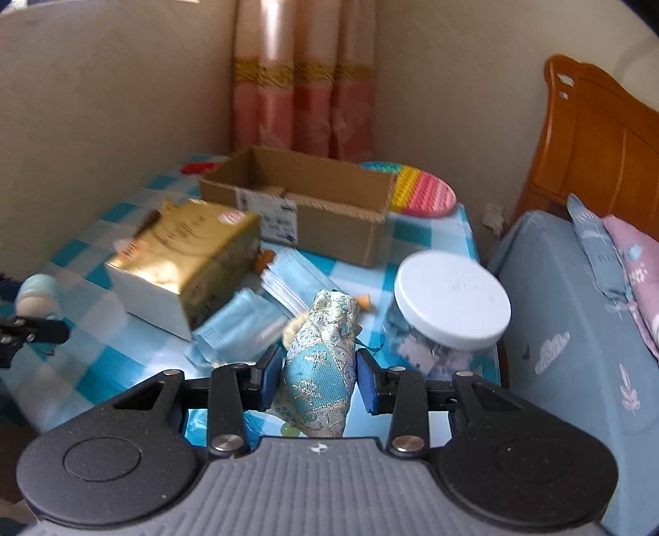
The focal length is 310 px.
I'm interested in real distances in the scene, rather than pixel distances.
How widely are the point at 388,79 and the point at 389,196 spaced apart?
0.850m

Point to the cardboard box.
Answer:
(330, 206)

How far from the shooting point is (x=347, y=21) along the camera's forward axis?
0.595 m

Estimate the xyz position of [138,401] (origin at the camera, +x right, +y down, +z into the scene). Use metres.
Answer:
(-0.052, 0.034, 0.072)

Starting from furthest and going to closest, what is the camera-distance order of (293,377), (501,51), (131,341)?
(501,51) → (131,341) → (293,377)

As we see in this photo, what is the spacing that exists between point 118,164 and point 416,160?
105.6cm

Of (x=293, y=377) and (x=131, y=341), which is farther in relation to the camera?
(x=131, y=341)

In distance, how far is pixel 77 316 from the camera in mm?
252

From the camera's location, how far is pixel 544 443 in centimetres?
4.7

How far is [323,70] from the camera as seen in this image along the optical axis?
1.896 ft

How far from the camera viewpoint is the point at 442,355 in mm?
219

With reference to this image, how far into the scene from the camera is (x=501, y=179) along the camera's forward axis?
1.035 m

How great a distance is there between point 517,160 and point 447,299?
1127 mm

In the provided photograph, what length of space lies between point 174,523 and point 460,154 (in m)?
1.279

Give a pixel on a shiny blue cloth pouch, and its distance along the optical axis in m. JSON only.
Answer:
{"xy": [321, 371], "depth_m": 0.118}

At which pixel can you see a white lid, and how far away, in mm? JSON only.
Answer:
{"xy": [451, 305], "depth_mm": 211}

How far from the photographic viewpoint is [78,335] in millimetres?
234

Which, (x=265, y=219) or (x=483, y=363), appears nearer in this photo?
(x=483, y=363)

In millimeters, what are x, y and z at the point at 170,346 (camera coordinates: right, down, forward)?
(-132, 55, 244)

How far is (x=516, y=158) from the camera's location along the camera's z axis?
3.131 feet
